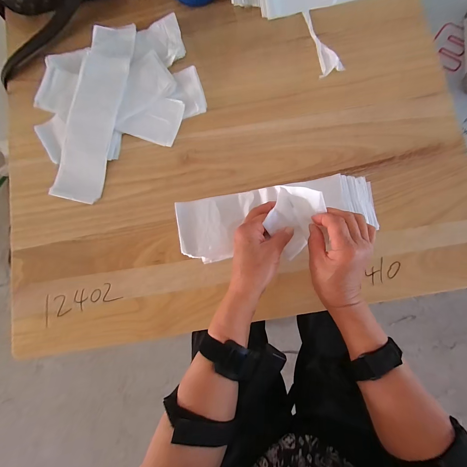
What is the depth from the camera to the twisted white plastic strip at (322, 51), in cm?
44.3
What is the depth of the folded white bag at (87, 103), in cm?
43.8
